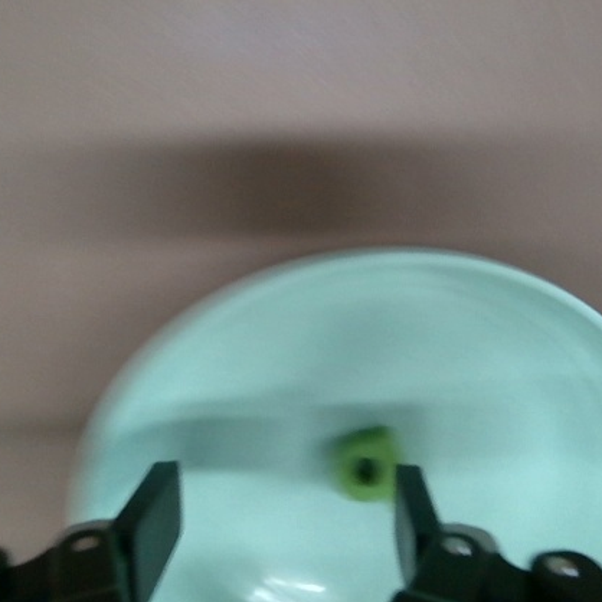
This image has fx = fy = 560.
The straight-line distance between the gripper tips and the green plate at <526, 375> is 3.5 inches.
